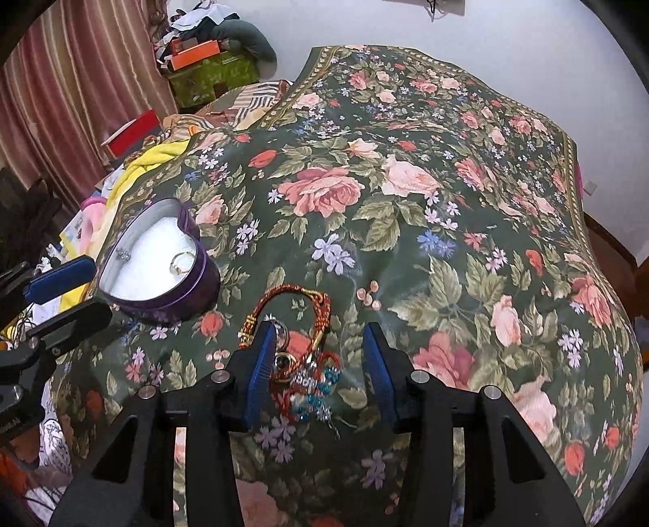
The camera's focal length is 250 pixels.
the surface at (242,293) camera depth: 170 mm.
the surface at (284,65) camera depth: 1228 mm.
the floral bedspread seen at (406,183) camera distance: 186 mm.
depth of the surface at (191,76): 1034 mm.
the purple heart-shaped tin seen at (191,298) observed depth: 153 mm.
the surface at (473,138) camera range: 376 mm.
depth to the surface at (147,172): 293 mm.
